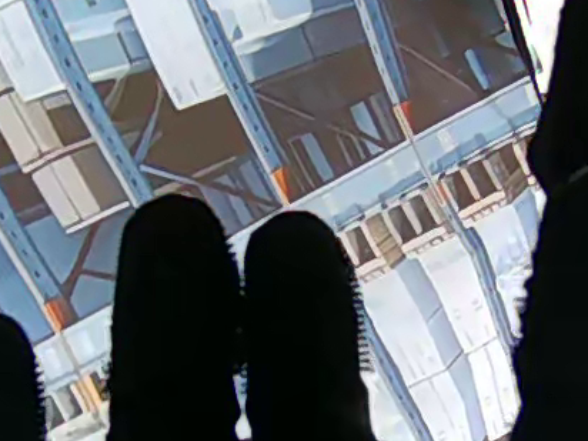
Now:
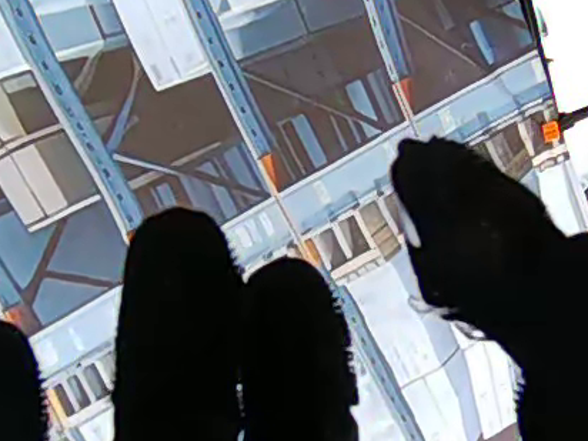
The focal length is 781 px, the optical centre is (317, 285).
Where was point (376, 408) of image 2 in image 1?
[384, 403]
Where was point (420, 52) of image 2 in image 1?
[418, 77]
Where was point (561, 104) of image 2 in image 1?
hidden
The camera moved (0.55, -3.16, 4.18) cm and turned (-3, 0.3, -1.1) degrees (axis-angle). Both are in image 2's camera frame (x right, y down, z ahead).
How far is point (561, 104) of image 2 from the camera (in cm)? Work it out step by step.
Match in image 1: hidden, so can't triangulate
Depth ≈ 103.1 cm
